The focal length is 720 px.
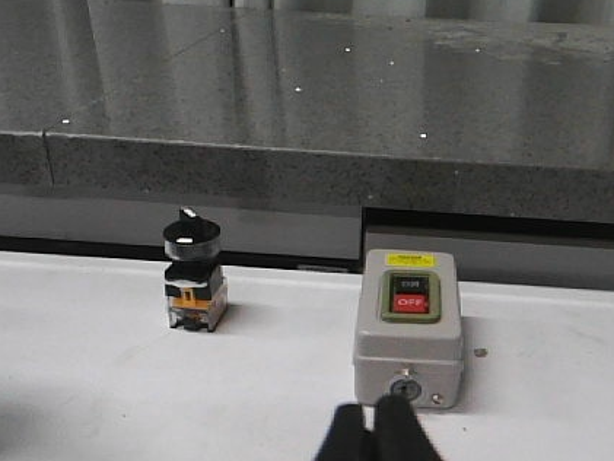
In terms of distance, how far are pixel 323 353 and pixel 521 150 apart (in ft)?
0.66

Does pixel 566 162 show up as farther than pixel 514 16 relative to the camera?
No

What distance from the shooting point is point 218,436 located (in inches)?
14.81

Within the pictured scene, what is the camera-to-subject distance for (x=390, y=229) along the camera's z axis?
20.58 inches

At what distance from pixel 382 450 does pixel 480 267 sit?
1.464ft

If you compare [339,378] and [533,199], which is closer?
[339,378]

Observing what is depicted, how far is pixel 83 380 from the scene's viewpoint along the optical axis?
42.2 centimetres

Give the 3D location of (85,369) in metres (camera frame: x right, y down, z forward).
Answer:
(-0.129, 0.082, 0.431)

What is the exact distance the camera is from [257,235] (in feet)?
1.78

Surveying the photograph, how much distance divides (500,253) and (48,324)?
0.31 metres

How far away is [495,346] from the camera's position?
446 mm

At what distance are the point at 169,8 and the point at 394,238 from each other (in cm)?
65.0

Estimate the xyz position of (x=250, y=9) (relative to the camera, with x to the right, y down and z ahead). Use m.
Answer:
(-0.079, -0.312, 1.043)

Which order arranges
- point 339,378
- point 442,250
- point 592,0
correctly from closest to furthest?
point 339,378 < point 442,250 < point 592,0

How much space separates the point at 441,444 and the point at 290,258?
22.0cm

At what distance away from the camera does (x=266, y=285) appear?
1.708 ft

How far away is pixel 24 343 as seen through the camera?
0.46m

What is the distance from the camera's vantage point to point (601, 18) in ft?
3.37

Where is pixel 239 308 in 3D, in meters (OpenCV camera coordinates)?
(-0.045, 0.053, 0.492)

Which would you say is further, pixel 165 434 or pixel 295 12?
pixel 295 12

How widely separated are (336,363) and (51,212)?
0.26 m

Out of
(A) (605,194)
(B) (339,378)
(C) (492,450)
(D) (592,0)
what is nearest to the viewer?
(C) (492,450)

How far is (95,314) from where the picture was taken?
19.11 inches
